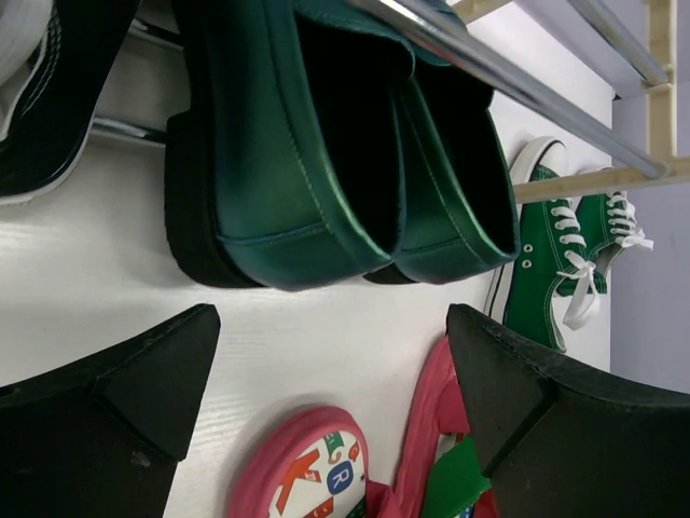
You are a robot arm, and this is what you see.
To pan the camera from the dark teal slip-on near [286, 186] toward the chrome rod near [437, 31], which way should it not turn, right or left?
left

Which side of the dark teal slip-on near [286, 186], right or left in the camera view, faces away from the chrome rod near [437, 31]?
left

Which of the flip-flop near [307, 472] or the dark teal slip-on near [286, 186] could a straight wire from the camera reach only using the longer length?
the flip-flop

If a horizontal line sweeps down the photo from its top edge, which would it touch first, the dark teal slip-on near [286, 186] or the chrome rod near [437, 31]?
the chrome rod

